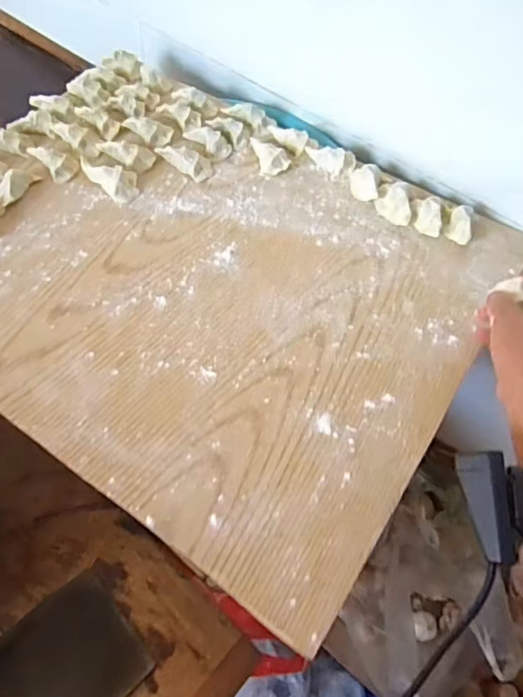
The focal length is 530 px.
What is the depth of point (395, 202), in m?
0.557
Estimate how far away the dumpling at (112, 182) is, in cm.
58.0
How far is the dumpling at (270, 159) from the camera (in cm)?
61.0
